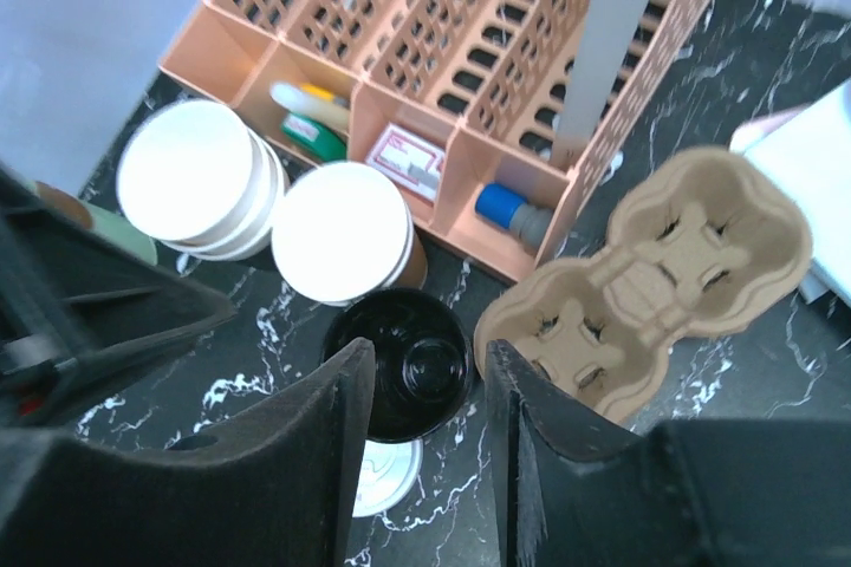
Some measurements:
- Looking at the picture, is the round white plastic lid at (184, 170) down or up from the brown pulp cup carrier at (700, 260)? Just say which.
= up
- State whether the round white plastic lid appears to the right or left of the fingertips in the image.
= left
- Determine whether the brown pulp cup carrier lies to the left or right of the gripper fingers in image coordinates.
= right
